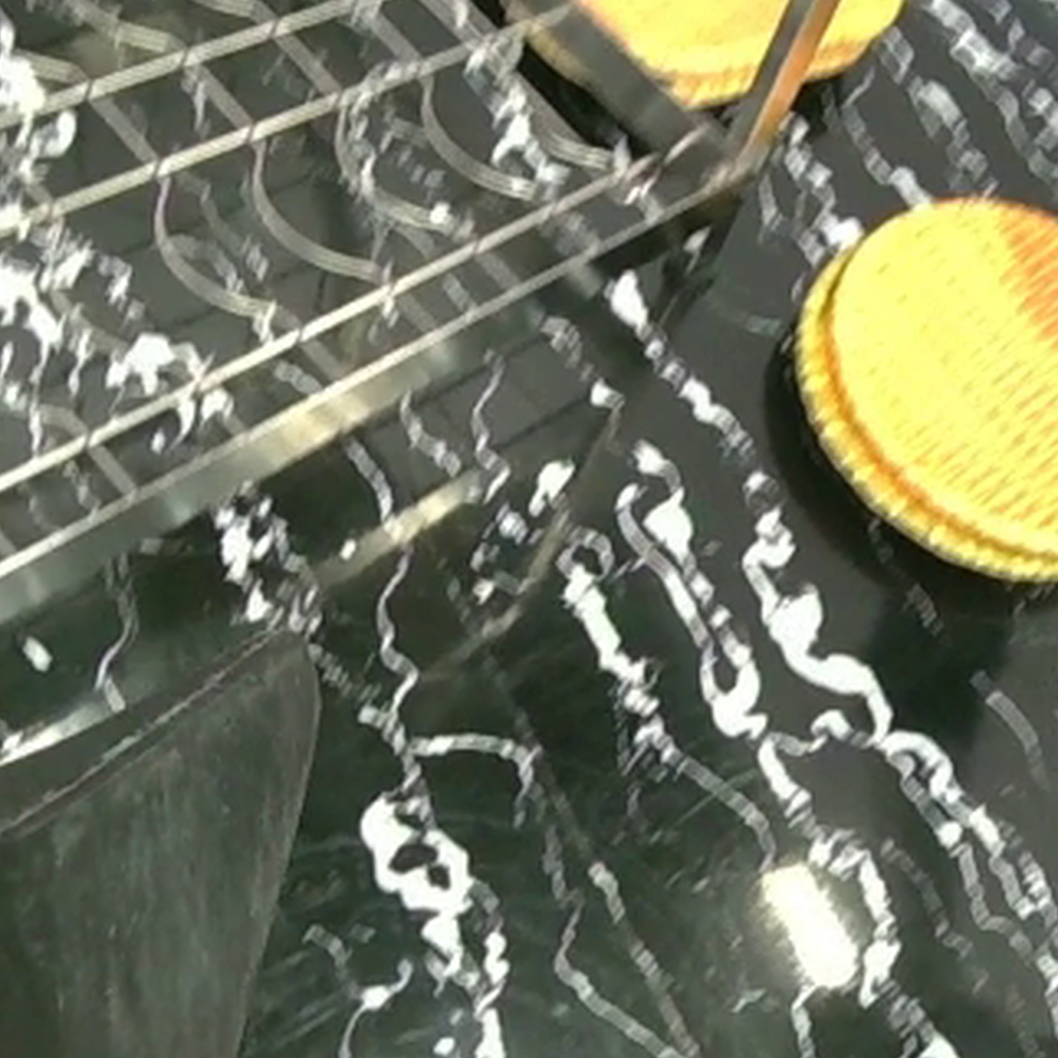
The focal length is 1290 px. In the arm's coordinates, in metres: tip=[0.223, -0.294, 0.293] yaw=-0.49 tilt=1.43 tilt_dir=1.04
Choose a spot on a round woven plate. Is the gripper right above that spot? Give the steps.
Round woven plate: at (1007, 386)
Going straight down, the gripper lands at: (385, 1051)
Gap right in the picture ≈ 0.225 m
Gap up in the picture ≈ 0.286 m
Picture right, in the arm's axes = (cos(yaw), sin(yaw)) = (cos(-0.49), sin(-0.49)) = (0.882, -0.471)
Picture up, in the arm's axes = (-sin(yaw), cos(yaw)) = (0.471, 0.882)
Move = gap right × picture right + gap up × picture up = 0.225 × (0.882, -0.471) + 0.286 × (0.471, 0.882) = (0.333, 0.146) m
New position = tip + move = (0.223, -0.294) + (0.333, 0.146) = (0.556, -0.148) m
Distance to move = √(0.333² + 0.146²) = 0.364 m
Lined up (within 0.02 m)? 0.364 ≥ 0.02, so no
